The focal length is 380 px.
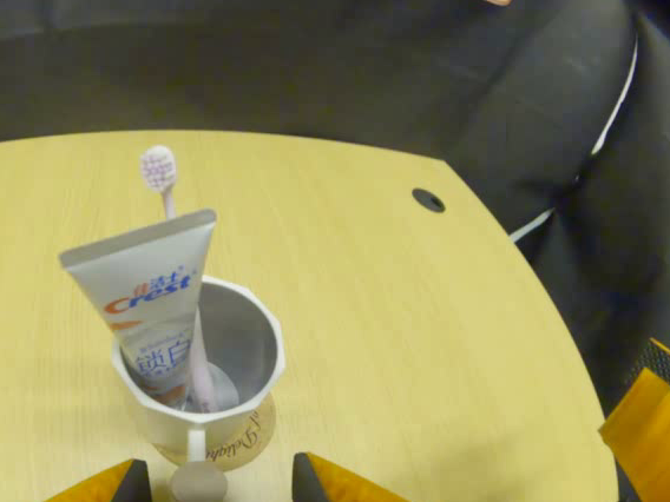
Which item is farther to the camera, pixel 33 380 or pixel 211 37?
pixel 211 37

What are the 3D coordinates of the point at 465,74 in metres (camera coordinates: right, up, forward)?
(0.237, 0.332, 0.538)

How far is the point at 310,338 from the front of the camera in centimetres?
29.5

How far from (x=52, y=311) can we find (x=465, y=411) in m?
0.364

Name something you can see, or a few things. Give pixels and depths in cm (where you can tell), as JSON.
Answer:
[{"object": "round coaster", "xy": [256, 437], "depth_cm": 21.7}, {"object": "white cable", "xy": [605, 131]}, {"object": "toothbrush", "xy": [161, 170], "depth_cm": 14.8}, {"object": "white toothpaste tube", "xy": [146, 296]}, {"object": "white cup", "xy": [188, 417]}]

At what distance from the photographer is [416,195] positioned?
54.3cm

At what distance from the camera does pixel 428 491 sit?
232 mm

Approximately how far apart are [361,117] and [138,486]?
1.892 ft

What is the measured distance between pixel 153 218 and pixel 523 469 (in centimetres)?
46.0

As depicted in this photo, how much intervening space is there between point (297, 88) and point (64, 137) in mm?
327

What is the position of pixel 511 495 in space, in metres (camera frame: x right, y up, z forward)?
(0.190, -0.234, 0.256)

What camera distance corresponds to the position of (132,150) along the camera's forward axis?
411mm

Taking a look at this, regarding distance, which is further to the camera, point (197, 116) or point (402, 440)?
point (197, 116)

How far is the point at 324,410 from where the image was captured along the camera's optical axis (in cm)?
25.2

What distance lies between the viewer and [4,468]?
0.414 feet

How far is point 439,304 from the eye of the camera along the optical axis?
1.262ft

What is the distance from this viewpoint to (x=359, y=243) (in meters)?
0.409

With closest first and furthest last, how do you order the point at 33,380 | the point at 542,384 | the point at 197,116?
the point at 33,380 → the point at 542,384 → the point at 197,116
